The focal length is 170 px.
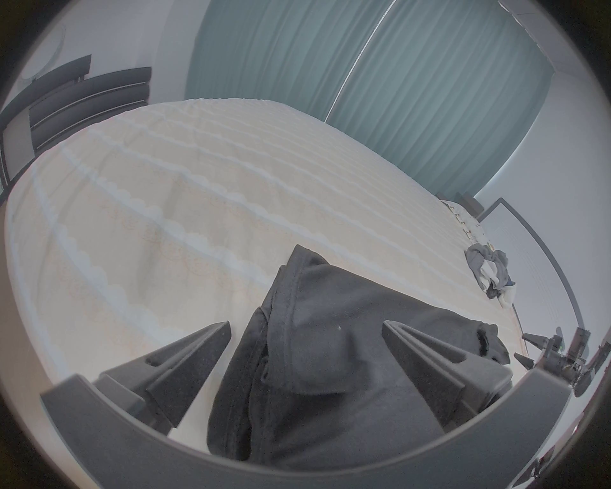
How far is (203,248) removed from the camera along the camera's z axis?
0.435 ft

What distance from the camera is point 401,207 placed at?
437mm

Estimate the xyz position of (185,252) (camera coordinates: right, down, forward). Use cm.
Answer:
(-10.1, 0.7, 12.2)

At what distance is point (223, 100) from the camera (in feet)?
1.609

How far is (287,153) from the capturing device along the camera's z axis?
0.332 m

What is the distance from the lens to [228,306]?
0.114m

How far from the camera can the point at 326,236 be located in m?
0.211

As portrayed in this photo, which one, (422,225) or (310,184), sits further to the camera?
(422,225)

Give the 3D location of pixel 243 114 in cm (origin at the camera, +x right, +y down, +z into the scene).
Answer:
(-19.8, -42.4, 43.4)

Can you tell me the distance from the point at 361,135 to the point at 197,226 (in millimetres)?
1580

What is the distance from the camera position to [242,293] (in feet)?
0.410

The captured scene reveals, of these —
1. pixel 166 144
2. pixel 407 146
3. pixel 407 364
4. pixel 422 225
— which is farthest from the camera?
pixel 407 146

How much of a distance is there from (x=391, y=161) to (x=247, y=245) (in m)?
1.650

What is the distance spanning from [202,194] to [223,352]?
0.162 meters

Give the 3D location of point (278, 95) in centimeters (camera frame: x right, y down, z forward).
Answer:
(-22.9, -132.8, 115.8)

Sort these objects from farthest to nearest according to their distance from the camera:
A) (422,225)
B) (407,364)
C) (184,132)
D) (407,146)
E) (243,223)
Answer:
(407,146)
(422,225)
(184,132)
(243,223)
(407,364)

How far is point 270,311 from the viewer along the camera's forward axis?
4.60 inches

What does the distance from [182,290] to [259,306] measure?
6.1cm

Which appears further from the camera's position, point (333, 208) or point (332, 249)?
point (333, 208)

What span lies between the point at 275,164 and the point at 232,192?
0.125m

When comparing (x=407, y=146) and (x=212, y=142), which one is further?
(x=407, y=146)

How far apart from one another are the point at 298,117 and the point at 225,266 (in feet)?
3.044

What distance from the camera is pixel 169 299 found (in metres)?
0.096
